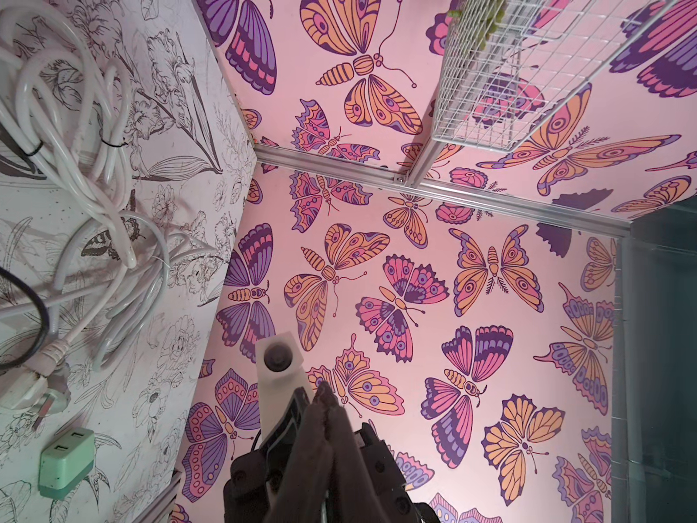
Prompt: What's farther from the viewpoint: the point at (139, 242) or the point at (512, 315)? Tell me briefly.
Response: The point at (512, 315) is more distant.

Prompt: Find the depth of the point at (635, 215). [centimeters] Tell me briefly.
Response: Depth: 73.9 cm.

Prompt: Which is the closer of the two, the point at (485, 236) or the point at (418, 75)? Tell me briefly.
Response: That's the point at (418, 75).

Prompt: For this image, determine the depth of the point at (572, 140). [centimeters] Tell me briefly.
Response: I'd say 55.1 cm.

